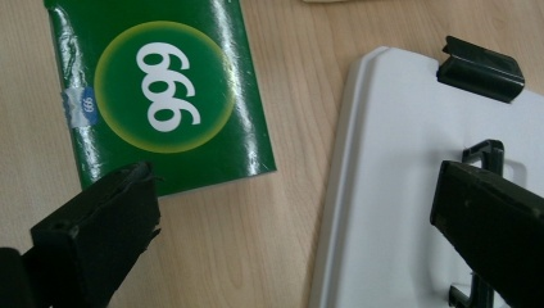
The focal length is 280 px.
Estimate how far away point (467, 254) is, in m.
0.07
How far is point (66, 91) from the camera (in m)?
0.11
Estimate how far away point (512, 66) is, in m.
0.21
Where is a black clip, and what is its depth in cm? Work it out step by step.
Pixel: (479, 71)
Edge pixels: (475, 93), (489, 50)
Apparent span = √((489 − 475)² + (93 − 50)²) = 45 px
Actual span ≈ 3.3 cm
Distance from the camera = focal length × actual span / apparent span = 280 × 3.3 / 45 = 20.5 cm
